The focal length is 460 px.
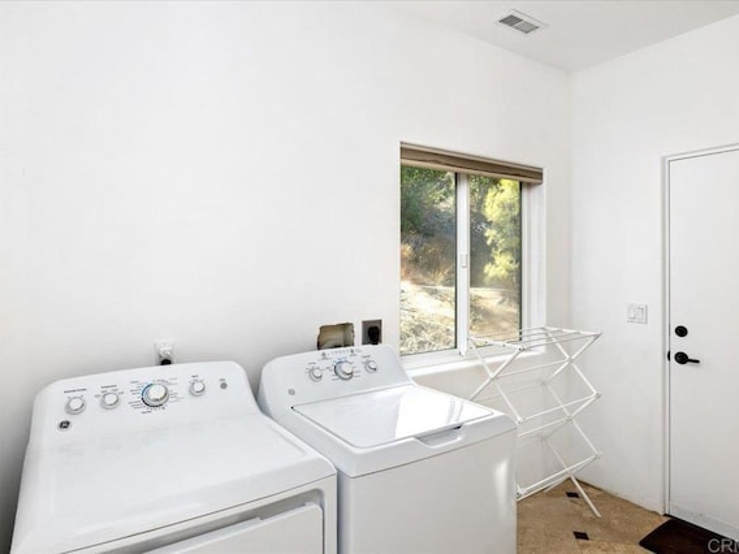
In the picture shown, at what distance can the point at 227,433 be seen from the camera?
1.36 metres

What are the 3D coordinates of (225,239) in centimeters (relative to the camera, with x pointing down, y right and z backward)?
(-15, -57, -179)

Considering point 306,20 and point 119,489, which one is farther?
point 306,20

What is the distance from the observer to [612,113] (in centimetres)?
289

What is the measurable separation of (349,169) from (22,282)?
1.32m

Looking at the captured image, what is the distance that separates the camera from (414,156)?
237cm

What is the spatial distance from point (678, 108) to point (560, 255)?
1.02m

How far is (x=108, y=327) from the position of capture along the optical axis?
1.56 meters

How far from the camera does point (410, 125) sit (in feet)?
7.61

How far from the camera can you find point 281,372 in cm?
170

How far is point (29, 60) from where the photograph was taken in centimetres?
143

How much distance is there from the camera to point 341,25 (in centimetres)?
209

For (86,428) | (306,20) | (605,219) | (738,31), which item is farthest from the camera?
(605,219)

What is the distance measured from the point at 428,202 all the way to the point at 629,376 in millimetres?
1602

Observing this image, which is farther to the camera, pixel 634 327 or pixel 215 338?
pixel 634 327

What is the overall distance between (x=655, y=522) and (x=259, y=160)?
2.78m

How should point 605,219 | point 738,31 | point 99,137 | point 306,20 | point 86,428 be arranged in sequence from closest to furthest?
point 86,428 < point 99,137 < point 306,20 < point 738,31 < point 605,219

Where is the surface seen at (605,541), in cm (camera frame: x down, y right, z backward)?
(132, 118, -234)

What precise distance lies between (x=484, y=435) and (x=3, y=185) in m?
1.70

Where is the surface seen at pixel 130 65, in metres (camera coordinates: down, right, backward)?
(-0.75, -0.84, -1.60)

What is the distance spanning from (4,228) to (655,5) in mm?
2936

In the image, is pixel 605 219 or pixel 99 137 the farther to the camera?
pixel 605 219

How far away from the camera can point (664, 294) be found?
8.72ft
